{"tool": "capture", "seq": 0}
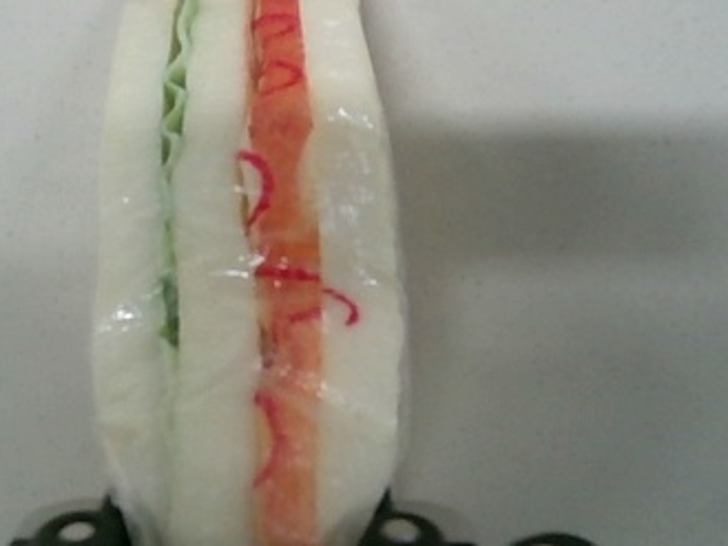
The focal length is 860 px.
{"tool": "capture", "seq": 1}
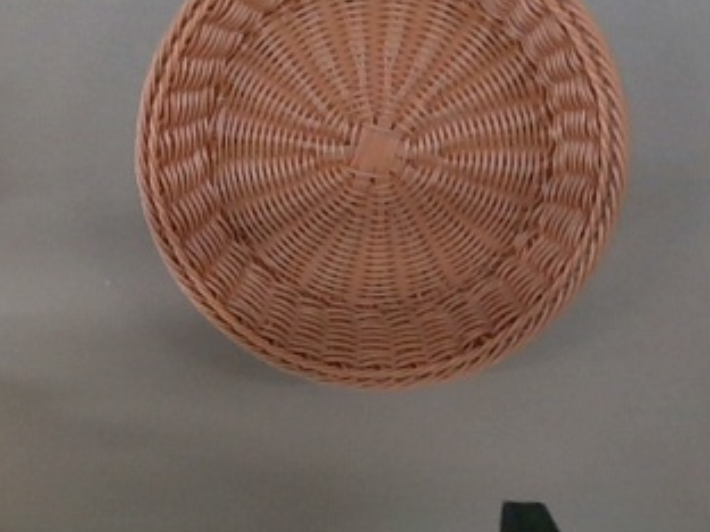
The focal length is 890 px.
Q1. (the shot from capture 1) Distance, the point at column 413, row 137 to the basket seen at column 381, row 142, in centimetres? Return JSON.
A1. {"estimate_cm": 2.1}

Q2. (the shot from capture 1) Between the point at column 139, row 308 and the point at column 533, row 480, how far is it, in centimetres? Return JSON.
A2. {"estimate_cm": 30.5}

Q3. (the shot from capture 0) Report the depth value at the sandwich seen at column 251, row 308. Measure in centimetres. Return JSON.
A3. {"estimate_cm": 12.8}

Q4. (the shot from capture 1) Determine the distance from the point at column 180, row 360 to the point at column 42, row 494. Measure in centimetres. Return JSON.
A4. {"estimate_cm": 15.6}

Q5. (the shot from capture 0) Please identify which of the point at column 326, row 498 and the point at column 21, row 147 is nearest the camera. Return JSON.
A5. {"estimate": "point at column 326, row 498"}

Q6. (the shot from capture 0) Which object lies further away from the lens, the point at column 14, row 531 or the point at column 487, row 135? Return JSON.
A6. {"estimate": "point at column 14, row 531"}

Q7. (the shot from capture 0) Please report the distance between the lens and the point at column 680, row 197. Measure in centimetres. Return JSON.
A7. {"estimate_cm": 19.5}

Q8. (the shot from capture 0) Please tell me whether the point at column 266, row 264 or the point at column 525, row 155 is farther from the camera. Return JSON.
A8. {"estimate": "point at column 525, row 155"}

